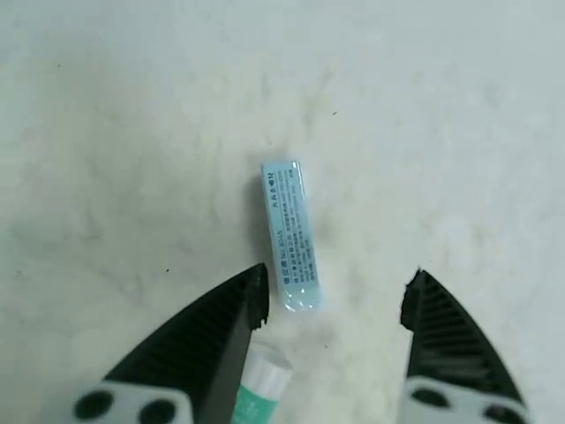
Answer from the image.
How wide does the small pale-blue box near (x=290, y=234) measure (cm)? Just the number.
1.6
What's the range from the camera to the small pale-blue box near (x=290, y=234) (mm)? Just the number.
163
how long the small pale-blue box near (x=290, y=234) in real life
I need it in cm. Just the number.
6.2
